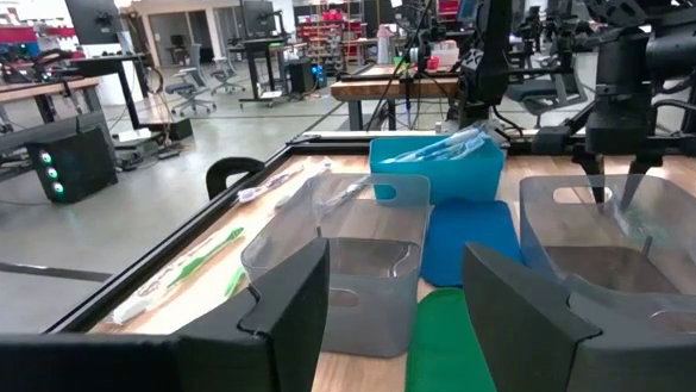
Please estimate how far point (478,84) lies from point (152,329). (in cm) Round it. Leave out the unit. 59
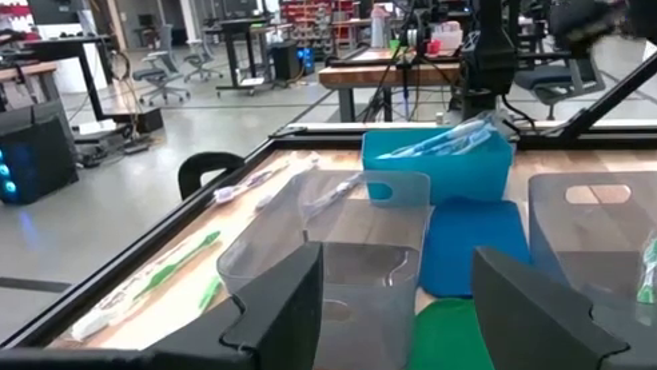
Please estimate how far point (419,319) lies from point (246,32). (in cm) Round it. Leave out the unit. 481
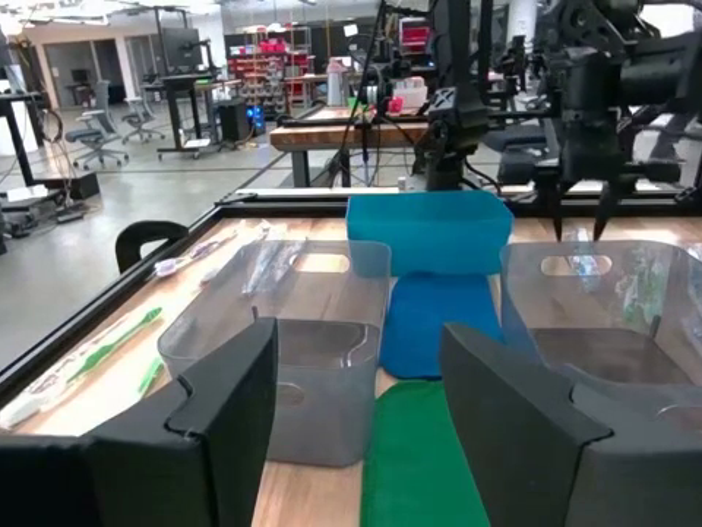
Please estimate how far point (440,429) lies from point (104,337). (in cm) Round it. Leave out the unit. 33
